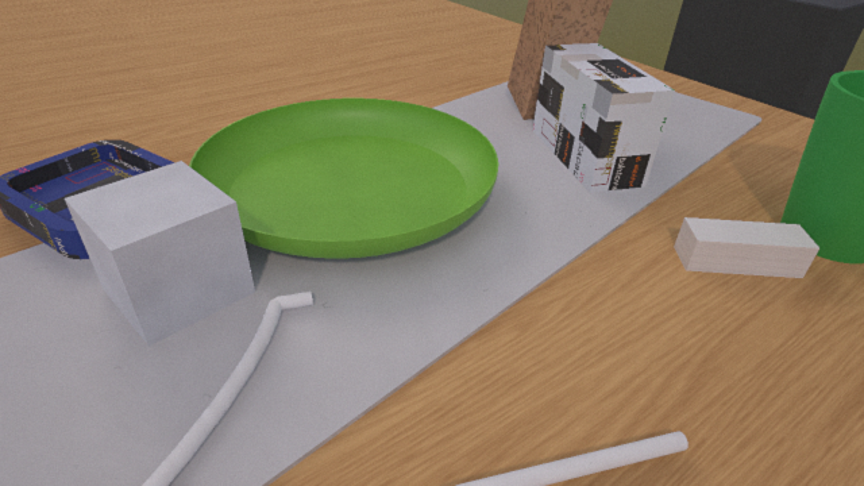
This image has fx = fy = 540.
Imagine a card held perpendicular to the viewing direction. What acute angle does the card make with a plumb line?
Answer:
36 degrees
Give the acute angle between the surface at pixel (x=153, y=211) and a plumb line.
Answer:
90 degrees
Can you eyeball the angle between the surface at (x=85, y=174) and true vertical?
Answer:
89 degrees
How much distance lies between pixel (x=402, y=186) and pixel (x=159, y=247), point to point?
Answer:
6.4 in
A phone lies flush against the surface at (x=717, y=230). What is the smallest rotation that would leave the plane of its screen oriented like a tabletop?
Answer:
0 degrees
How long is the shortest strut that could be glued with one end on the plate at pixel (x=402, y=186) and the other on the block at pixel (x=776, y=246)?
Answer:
4.2 in
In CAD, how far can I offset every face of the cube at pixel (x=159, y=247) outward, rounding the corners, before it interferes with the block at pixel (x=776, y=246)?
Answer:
9.0 in
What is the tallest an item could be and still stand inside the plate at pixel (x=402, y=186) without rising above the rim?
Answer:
0.9 in
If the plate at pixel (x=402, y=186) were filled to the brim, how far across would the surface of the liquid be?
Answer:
7.3 in
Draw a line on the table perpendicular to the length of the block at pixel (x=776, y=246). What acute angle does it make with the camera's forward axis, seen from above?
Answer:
4 degrees
